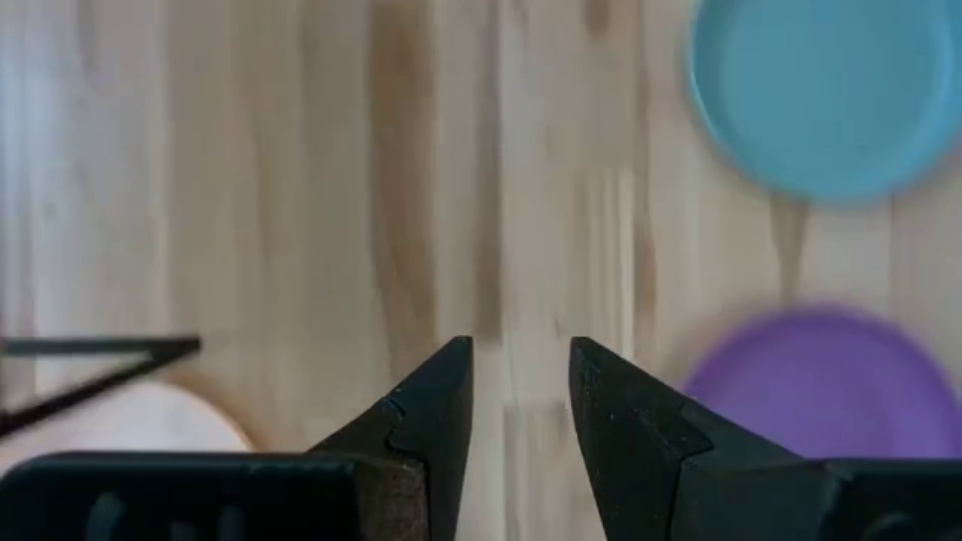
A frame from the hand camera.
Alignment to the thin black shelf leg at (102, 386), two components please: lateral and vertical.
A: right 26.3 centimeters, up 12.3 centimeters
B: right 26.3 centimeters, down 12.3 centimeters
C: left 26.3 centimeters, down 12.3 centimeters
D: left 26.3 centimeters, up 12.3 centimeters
C: left 26.3 centimeters, down 12.3 centimeters
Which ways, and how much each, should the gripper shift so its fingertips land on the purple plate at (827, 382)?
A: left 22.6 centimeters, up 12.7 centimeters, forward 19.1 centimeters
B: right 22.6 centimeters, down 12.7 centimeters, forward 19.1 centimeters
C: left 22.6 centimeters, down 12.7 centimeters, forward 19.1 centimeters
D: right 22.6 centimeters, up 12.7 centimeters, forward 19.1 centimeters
B: right 22.6 centimeters, down 12.7 centimeters, forward 19.1 centimeters
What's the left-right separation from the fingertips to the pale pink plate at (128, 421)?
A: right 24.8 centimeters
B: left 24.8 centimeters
B: left 24.8 centimeters
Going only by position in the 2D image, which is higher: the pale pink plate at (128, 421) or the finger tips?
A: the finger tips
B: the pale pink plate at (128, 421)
A: the finger tips
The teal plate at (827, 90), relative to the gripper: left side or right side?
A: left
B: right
B: right
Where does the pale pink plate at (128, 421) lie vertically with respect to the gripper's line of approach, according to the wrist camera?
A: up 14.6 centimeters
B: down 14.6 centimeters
B: down 14.6 centimeters
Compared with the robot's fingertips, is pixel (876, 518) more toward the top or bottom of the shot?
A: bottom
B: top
A: bottom
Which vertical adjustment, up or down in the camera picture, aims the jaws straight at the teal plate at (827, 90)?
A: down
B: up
B: up
